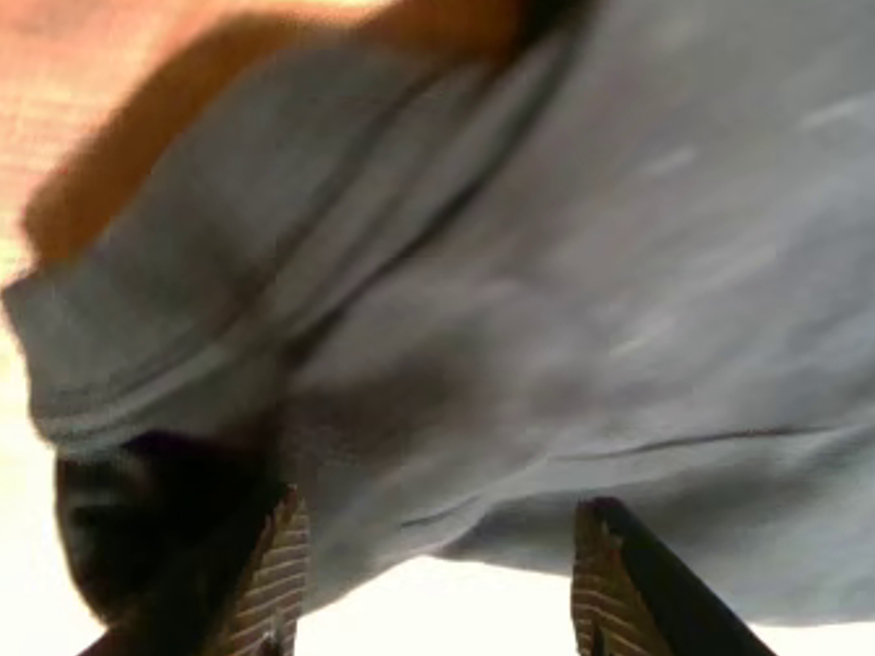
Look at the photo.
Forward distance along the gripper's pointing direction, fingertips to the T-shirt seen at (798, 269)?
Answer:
about 5.8 centimeters
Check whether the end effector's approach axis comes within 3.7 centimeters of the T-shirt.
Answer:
no
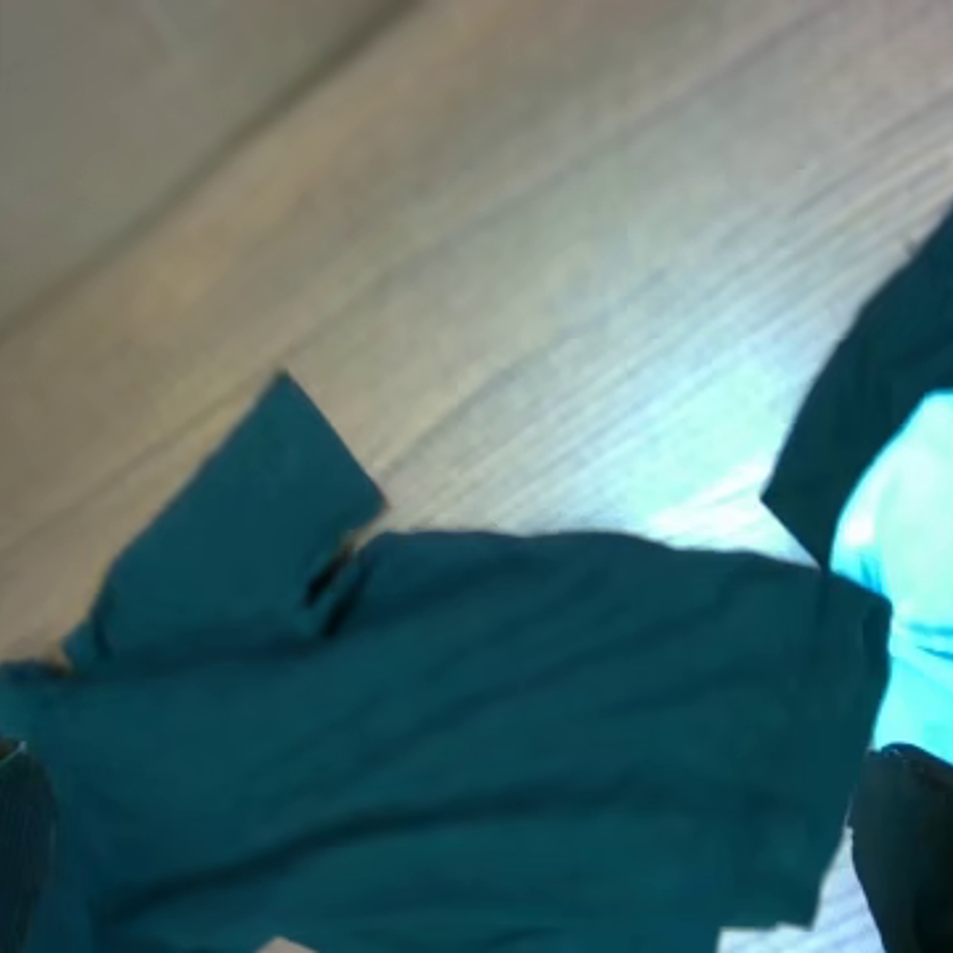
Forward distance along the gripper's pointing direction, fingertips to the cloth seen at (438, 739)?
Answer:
about 31.9 centimeters
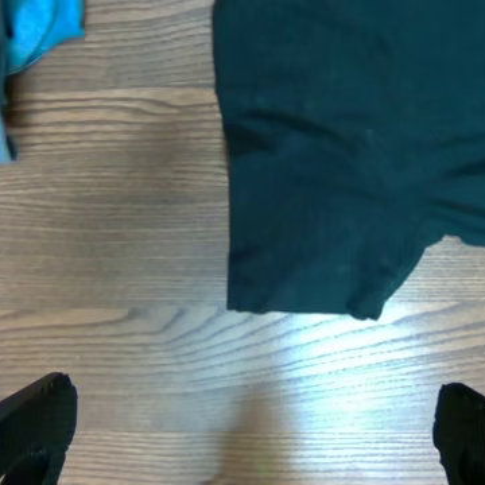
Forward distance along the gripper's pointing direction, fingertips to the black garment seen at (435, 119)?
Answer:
about 22.4 centimeters
